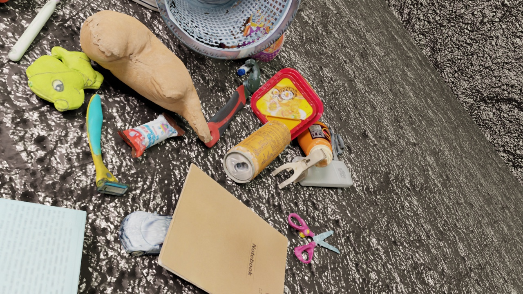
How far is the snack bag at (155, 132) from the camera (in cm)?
51.1
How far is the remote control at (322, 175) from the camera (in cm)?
75.1
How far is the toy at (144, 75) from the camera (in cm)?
52.9
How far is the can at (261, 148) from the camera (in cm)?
62.6
